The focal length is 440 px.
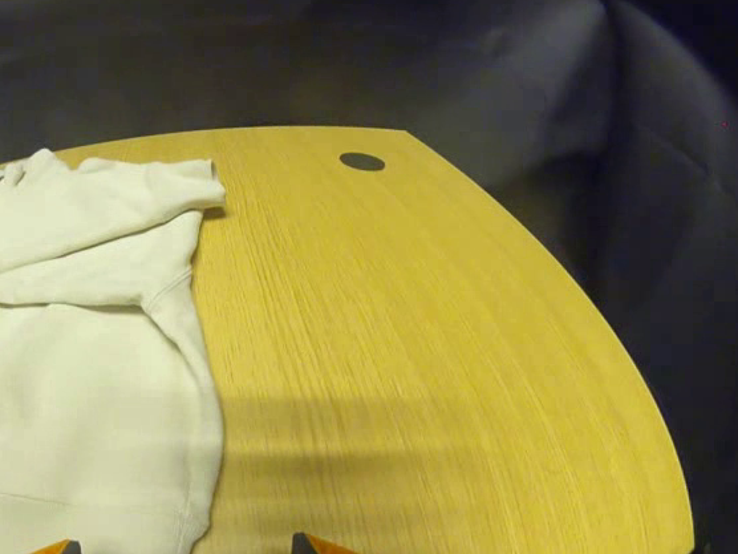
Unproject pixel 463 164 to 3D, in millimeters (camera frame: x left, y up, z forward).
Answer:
(-175, 214, 691)

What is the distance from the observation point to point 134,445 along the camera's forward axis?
0.164 m

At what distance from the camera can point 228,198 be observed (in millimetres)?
380

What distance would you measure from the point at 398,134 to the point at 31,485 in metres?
0.646

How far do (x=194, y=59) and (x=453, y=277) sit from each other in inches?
16.79

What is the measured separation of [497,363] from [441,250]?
129 mm

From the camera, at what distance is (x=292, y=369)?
23.2cm

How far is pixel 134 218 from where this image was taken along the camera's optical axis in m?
0.291

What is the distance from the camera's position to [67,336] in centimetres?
20.1

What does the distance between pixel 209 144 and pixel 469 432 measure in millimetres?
467

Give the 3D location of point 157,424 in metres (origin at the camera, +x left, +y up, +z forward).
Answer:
(0.101, -0.082, 0.177)

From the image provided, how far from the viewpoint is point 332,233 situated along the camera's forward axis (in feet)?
1.167

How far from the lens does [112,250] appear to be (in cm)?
26.8

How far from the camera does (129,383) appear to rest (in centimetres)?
19.1

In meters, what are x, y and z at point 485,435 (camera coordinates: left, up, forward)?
(-0.074, -0.094, 0.228)

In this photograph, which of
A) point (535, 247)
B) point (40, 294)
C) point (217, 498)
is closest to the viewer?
point (217, 498)

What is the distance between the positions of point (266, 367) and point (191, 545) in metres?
0.118

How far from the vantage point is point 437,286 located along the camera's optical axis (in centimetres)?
32.6

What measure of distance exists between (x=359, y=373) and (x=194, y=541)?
136 millimetres

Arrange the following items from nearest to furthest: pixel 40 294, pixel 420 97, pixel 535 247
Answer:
pixel 40 294
pixel 535 247
pixel 420 97

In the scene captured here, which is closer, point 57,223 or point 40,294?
point 40,294

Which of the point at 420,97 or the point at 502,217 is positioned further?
the point at 420,97

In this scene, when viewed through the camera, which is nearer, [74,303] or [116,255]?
[74,303]
